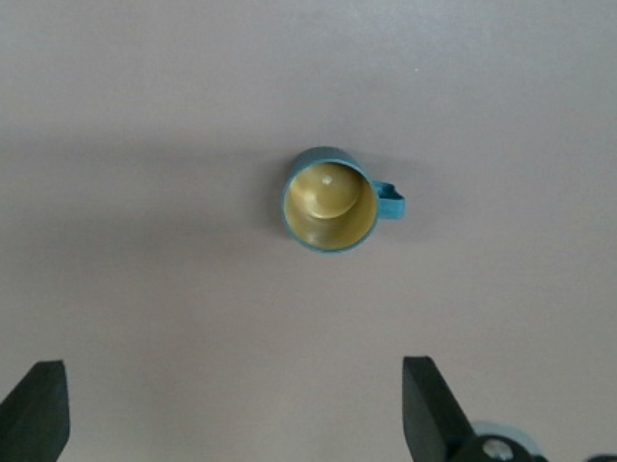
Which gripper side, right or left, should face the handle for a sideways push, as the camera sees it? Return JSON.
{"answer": "right"}
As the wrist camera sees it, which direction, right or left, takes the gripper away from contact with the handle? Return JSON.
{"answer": "left"}
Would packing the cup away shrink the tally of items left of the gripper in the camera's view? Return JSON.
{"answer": "no"}
